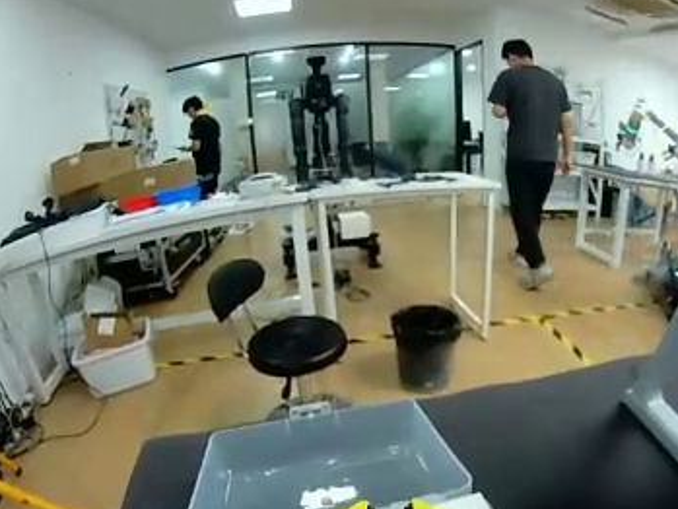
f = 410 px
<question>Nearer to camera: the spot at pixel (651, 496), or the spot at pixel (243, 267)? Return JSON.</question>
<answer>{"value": "spot at pixel (651, 496)"}</answer>
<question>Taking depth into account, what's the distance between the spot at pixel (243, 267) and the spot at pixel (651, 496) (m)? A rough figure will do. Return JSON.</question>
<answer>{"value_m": 1.3}</answer>
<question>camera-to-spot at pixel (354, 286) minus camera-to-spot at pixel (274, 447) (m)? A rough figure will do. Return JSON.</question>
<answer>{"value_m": 2.4}</answer>
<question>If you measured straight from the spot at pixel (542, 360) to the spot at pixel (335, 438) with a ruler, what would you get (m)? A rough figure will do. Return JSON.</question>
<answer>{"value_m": 1.7}</answer>
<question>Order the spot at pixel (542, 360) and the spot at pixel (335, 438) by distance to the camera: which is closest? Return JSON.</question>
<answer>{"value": "spot at pixel (335, 438)"}</answer>
